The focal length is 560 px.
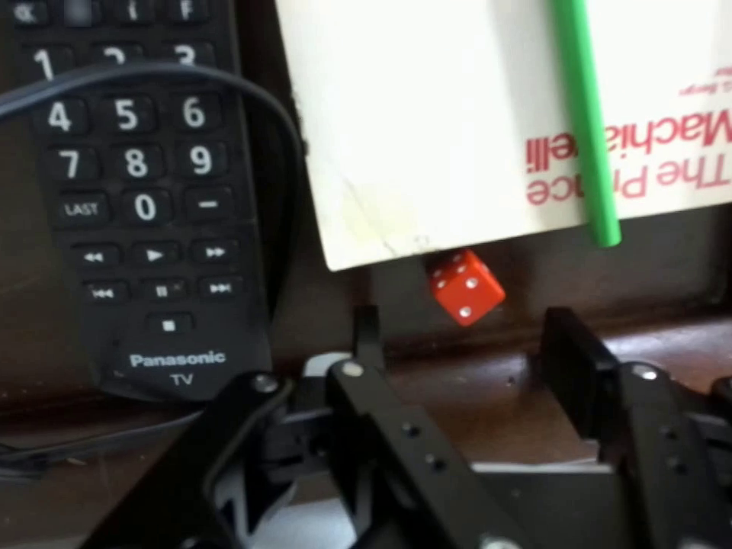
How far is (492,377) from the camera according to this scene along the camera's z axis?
179mm

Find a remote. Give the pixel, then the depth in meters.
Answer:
[154, 229], 0.136 meters

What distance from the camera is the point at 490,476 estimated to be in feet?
0.307

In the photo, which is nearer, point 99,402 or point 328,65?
point 328,65

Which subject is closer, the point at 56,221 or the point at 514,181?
the point at 56,221

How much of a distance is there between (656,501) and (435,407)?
0.329 ft

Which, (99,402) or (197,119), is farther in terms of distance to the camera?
(99,402)

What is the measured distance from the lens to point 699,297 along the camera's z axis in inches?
7.20

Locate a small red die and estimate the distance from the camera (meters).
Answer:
[467, 288], 0.164 meters

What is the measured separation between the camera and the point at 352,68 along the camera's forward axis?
143 mm

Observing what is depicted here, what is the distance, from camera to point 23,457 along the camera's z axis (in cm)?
16.2

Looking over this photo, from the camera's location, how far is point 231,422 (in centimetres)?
10.3

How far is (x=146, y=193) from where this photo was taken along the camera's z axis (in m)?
0.131

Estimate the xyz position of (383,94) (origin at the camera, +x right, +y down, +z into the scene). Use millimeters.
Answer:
(4, -47, 146)

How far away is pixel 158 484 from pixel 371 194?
94mm

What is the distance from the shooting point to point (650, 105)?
15.1 cm

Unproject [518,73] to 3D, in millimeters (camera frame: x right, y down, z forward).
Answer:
(39, -52, 146)

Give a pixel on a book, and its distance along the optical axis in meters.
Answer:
(428, 146), 0.152 meters

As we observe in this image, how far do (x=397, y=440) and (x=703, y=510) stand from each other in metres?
0.044

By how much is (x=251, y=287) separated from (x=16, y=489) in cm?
10.1
